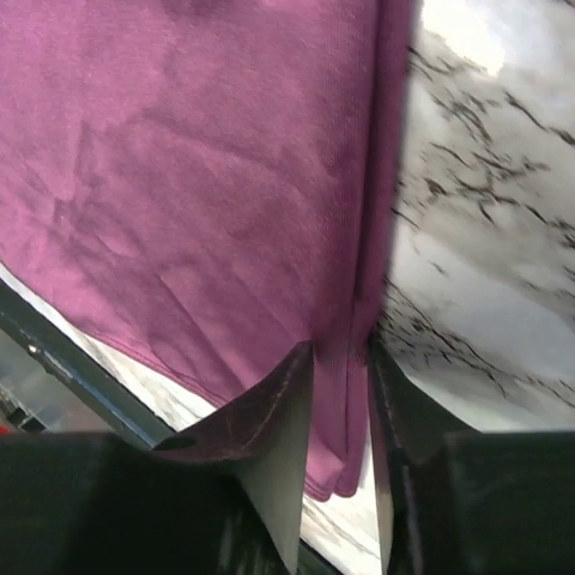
(1) fingertips—the cloth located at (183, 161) distance?
Solution: 7.6 cm
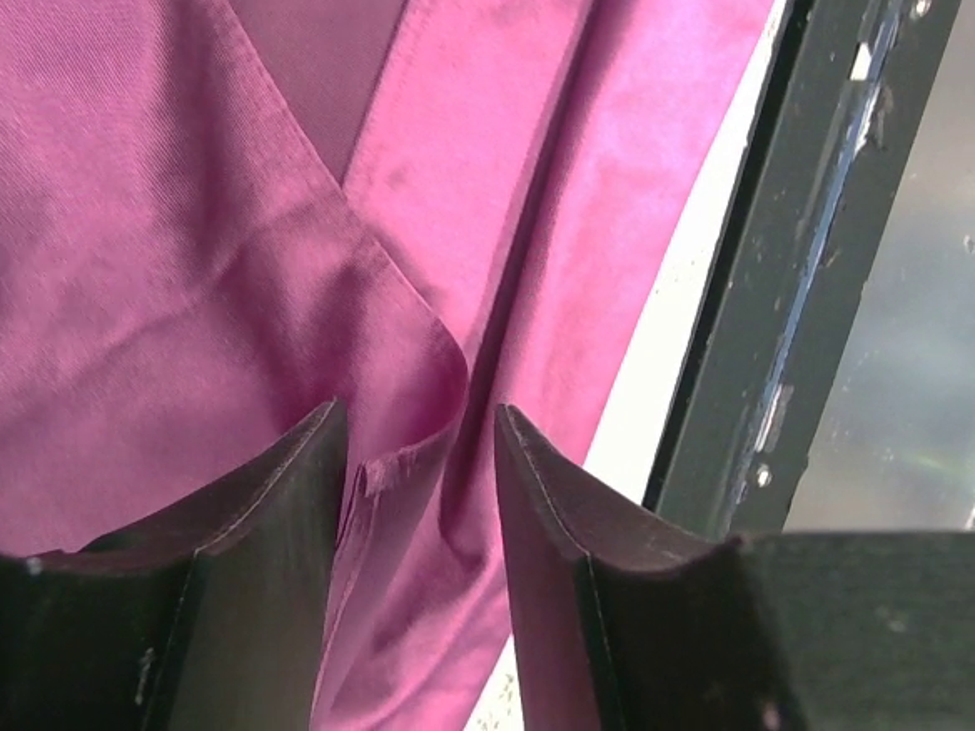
(2) fingertips—the cloth located at (237, 179) distance?
Solution: 7.1 cm
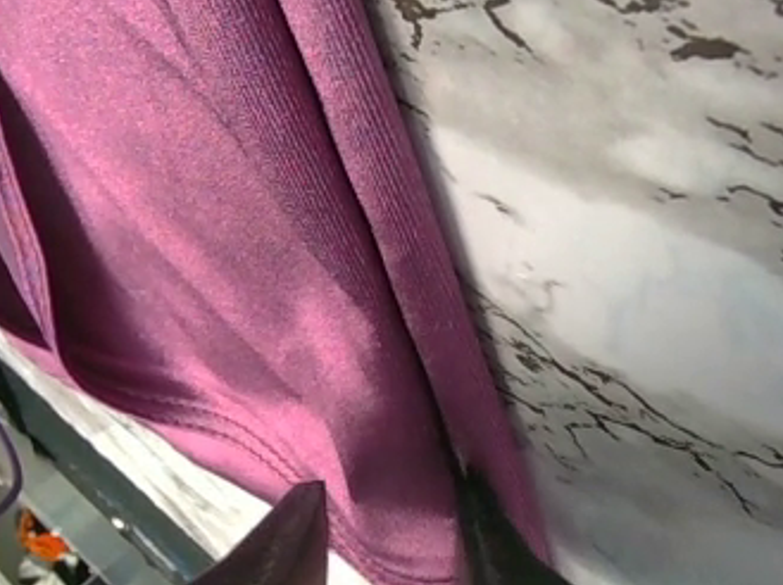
(3) fingertips—the cloth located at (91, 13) distance?
Solution: 8.5 cm
